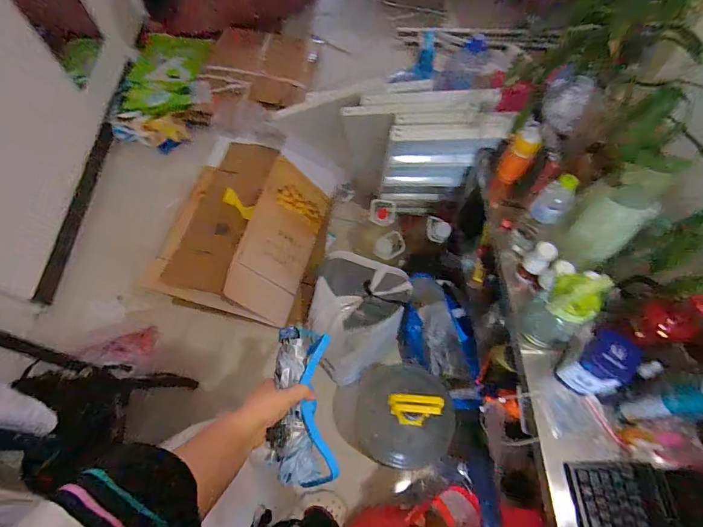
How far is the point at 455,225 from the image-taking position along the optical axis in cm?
121.9

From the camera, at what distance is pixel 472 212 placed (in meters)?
1.17

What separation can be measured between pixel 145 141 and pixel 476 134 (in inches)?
63.94

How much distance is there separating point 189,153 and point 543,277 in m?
1.76

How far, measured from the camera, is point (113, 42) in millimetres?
1920

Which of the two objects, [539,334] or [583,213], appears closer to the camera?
[583,213]

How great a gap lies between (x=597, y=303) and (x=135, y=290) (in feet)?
5.30

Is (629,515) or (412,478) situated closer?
(629,515)

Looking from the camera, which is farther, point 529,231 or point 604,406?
point 529,231

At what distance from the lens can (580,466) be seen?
2.337ft

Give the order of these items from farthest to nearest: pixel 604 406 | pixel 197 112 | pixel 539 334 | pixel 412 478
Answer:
pixel 197 112
pixel 412 478
pixel 539 334
pixel 604 406

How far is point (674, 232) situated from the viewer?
74.5cm

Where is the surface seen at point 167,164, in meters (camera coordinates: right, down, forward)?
(-0.937, -0.503, 1.897)

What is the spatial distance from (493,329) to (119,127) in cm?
194.6

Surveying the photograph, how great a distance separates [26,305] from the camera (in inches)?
57.36

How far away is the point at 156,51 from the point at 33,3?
0.71 metres

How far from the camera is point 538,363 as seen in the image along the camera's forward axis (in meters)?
0.86

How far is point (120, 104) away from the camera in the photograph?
2.04m

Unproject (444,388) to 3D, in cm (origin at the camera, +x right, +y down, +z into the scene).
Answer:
(28.8, 38.5, 115.1)

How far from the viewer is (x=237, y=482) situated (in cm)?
118.3

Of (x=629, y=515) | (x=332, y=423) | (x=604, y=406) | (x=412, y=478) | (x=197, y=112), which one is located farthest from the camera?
(x=197, y=112)

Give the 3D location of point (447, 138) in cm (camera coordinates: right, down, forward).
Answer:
(28.8, -37.7, 111.9)

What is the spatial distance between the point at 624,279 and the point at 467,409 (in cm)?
53.7
